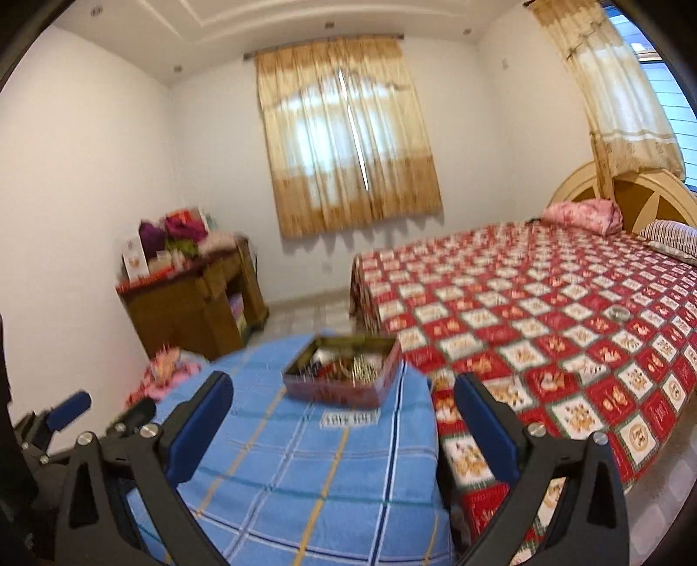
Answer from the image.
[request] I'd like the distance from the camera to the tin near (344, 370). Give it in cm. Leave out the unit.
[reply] 48
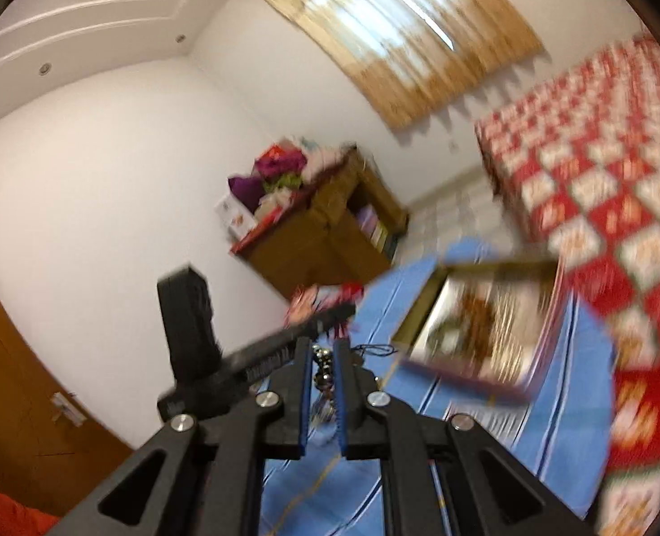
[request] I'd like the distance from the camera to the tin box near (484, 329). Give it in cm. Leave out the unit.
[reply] 26
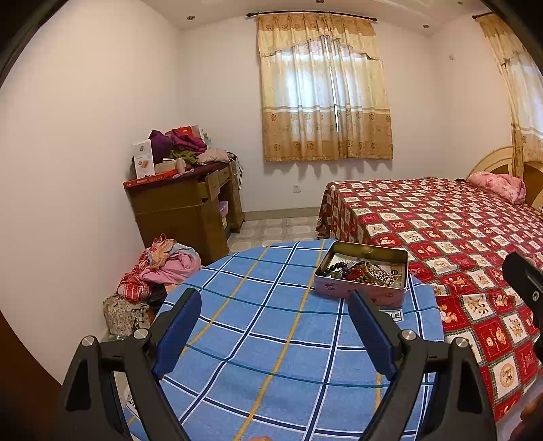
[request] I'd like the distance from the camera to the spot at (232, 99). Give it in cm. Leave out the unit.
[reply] 194
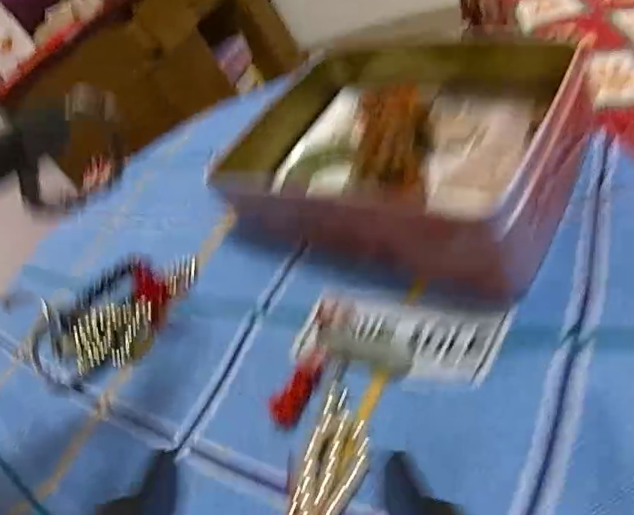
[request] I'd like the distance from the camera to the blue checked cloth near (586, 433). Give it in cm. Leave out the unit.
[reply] 12
